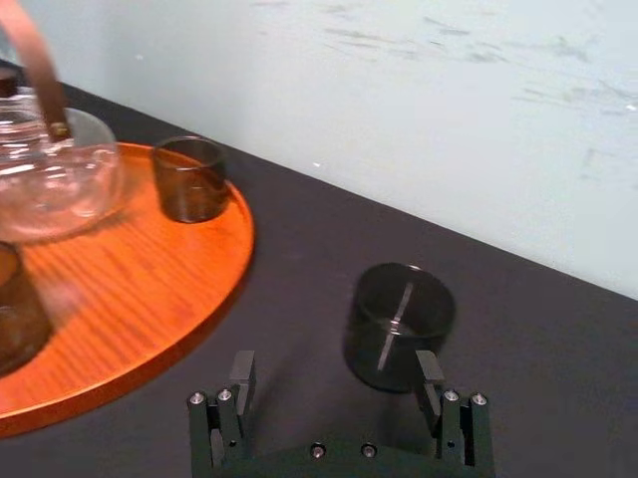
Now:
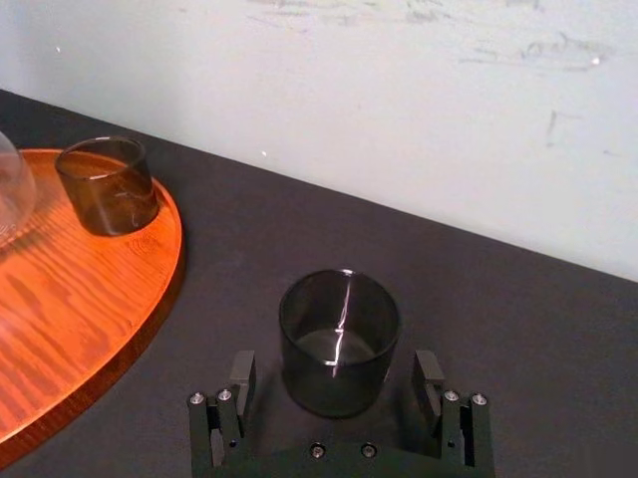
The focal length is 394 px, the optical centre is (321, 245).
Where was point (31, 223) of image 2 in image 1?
[117, 205]
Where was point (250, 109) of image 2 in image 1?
[311, 124]
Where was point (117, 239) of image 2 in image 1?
[192, 226]
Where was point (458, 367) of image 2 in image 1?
[494, 361]
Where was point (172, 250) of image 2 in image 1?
[243, 239]
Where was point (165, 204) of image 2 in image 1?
[235, 200]
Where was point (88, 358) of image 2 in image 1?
[176, 321]
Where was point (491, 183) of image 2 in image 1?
[527, 207]
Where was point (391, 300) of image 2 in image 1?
[445, 292]
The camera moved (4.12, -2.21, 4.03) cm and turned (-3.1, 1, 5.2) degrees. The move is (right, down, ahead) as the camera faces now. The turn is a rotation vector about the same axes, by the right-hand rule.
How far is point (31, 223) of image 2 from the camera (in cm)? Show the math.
Match in image 1: (117, 205)
Lens distortion: small
Corrected for the turn = (117, 205) rotated by (3.1, -1, -5.2) degrees = (103, 202)
Disparity in x = 103 - 31 = 72 px
Pixels from centre = 103 - 321 = -218 px
Depth = (focal length * move right - pixels from centre * move ahead) / disparity = (394 * 4.12 - (-218) * 4.03) / 72 = (1623.28 - (-878.54)) / 72 = 2501.82 / 72 = 34.7 cm
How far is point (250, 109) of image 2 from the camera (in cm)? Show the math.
Match in image 1: (311, 124)
Lens distortion: small
Corrected for the turn = (311, 124) rotated by (3.1, -1, -5.2) degrees = (292, 102)
Disparity in x = 292 - 250 = 42 px
Pixels from centre = 292 - 321 = -29 px
Depth = (focal length * move right - pixels from centre * move ahead) / disparity = (394 * 4.12 - (-29) * 4.03) / 42 = (1623.28 - (-116.87)) / 42 = 1740.15 / 42 = 41.4 cm
